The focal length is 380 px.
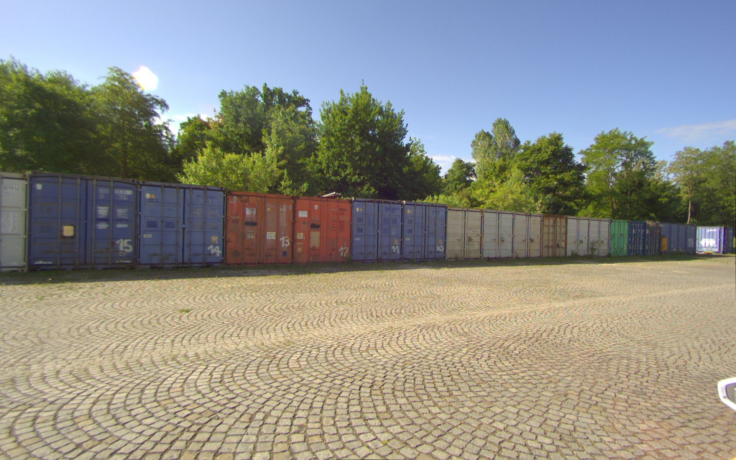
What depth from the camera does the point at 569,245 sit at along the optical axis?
23.5m

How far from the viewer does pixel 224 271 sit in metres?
11.2

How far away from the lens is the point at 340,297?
7989mm

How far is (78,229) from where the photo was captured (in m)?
10.8

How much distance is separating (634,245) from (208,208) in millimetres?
29315

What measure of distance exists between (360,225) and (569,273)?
26.5ft

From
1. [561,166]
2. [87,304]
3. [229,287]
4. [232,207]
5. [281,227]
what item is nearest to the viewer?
[87,304]

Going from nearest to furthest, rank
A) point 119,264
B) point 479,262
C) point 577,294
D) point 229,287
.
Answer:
point 229,287 < point 577,294 < point 119,264 < point 479,262

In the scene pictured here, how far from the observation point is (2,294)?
707 cm

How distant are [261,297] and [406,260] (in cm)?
918

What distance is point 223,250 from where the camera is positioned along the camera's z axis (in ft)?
42.1

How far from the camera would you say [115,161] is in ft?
96.2

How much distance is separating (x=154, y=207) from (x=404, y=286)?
819 cm

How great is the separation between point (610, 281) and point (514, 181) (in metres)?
20.5

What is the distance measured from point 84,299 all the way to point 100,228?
5088 mm

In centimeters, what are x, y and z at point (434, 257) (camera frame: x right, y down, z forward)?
(303, 113, 1783)

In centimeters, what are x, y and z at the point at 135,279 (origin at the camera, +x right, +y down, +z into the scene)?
(-580, 110, 930)

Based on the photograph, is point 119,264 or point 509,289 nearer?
point 509,289

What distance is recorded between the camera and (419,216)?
17.3 m

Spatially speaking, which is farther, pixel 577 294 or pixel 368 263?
pixel 368 263

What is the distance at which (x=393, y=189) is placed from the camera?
1619 inches

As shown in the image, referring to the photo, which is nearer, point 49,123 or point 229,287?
point 229,287

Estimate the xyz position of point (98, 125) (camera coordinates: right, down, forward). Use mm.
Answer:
(-21436, -8111, 29737)
